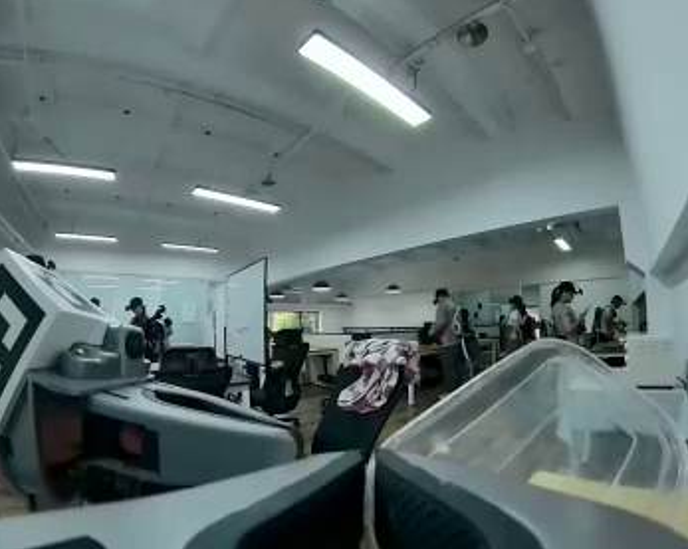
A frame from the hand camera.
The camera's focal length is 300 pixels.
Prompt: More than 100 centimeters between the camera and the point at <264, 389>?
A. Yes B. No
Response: A

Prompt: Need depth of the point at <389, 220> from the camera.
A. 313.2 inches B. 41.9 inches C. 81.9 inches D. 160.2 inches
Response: D

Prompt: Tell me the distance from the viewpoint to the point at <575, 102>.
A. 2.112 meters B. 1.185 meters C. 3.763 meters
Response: A

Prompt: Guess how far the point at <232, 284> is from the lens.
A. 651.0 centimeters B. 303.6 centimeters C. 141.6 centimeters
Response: B

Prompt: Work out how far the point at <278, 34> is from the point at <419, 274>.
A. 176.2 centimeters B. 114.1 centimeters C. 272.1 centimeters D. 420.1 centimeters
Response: D

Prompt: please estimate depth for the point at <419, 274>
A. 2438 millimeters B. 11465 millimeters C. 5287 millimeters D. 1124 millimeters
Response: C

